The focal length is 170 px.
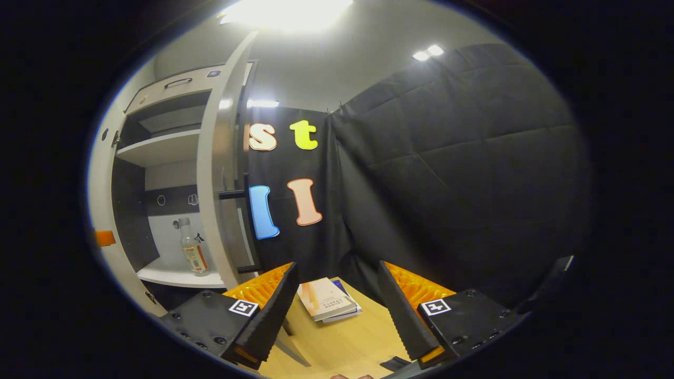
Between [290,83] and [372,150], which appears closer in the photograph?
[372,150]

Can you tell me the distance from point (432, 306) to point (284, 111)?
136.4cm

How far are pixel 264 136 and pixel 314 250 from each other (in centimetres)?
87.8

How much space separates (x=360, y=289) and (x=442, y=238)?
77.8cm

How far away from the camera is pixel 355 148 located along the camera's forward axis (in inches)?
42.26

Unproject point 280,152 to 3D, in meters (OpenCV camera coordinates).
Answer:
(-0.368, -0.299, 0.996)

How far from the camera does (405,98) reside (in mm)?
721

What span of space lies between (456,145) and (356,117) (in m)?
0.728

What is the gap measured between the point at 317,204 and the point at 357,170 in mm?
359

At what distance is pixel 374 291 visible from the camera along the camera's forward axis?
3.130 feet

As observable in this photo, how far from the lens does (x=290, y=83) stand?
43.73 inches

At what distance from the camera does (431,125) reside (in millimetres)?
633

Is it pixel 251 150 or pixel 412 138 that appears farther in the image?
pixel 251 150

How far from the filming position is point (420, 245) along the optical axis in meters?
0.727

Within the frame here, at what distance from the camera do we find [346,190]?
1.135 meters

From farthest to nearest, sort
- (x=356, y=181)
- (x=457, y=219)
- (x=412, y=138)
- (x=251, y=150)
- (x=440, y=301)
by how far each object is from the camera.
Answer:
1. (x=356, y=181)
2. (x=251, y=150)
3. (x=412, y=138)
4. (x=457, y=219)
5. (x=440, y=301)

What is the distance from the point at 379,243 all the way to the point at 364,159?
23.07 inches

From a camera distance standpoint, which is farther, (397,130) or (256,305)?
(397,130)

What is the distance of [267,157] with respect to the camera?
92.6 cm

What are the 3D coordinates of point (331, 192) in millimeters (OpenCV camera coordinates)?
(-42, -10, 1168)

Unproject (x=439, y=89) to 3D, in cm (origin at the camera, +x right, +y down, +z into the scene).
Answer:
(49.3, -57.6, 55.1)

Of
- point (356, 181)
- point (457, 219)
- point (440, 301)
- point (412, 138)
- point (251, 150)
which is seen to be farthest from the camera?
point (356, 181)

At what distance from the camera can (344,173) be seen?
1.159m
